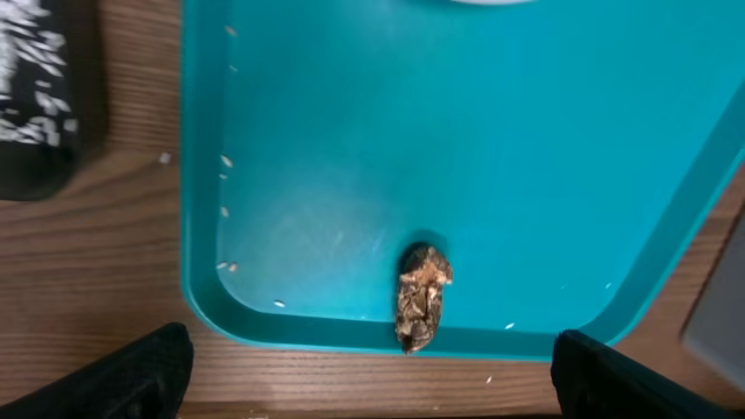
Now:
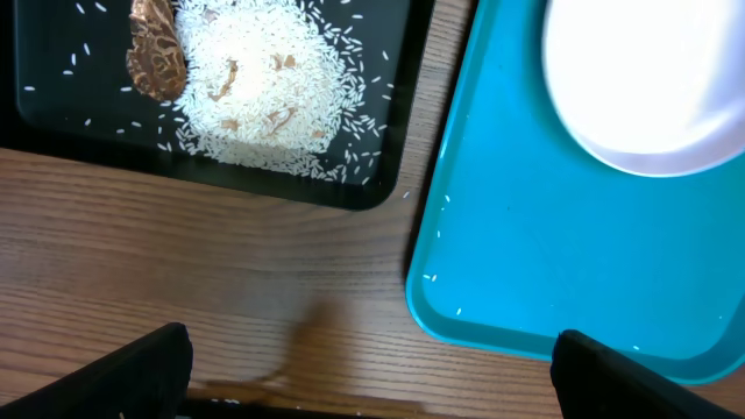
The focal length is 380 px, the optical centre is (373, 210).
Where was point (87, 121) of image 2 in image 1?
out of view
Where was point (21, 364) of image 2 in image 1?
out of view
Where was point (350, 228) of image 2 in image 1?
[93, 210]
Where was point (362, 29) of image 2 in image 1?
out of view
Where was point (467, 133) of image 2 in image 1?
[235, 58]
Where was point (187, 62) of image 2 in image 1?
out of view
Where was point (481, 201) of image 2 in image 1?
[279, 163]
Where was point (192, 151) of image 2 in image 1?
out of view
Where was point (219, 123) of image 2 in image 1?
out of view
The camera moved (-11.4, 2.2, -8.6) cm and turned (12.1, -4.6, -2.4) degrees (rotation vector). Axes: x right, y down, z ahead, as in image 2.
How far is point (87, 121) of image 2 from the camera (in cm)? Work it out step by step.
In image 1: out of view, so can't triangulate
Depth ≈ 25.8 cm
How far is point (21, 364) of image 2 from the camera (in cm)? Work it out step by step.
In image 1: out of view, so can't triangulate
Depth ≈ 30.4 cm
